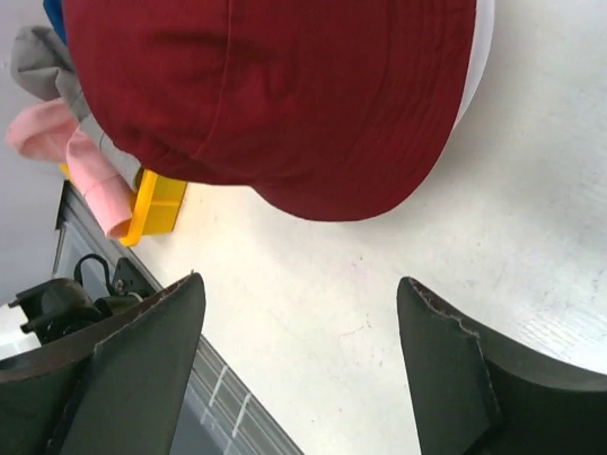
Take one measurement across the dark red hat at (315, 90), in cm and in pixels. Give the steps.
Real size ≈ 18.9 cm
Edges: (84, 90), (462, 90)
Size in the image = 462 − 84 = 378 px
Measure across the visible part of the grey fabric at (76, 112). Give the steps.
Real size ≈ 21.1 cm
Edges: (18, 34), (134, 189)
Size in the image = √((134 − 18)² + (189 − 34)²) = 194 px
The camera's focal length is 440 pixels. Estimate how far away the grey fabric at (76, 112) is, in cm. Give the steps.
Distance = focal length × real size ÷ size in the image = 440 × 21.1 ÷ 194 = 47.9 cm
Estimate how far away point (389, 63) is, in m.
0.21
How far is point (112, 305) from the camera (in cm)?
54.8
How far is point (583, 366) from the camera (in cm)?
27.3
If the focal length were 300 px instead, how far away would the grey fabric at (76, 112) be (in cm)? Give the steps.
Distance = focal length × real size ÷ size in the image = 300 × 21.1 ÷ 194 = 32.6 cm
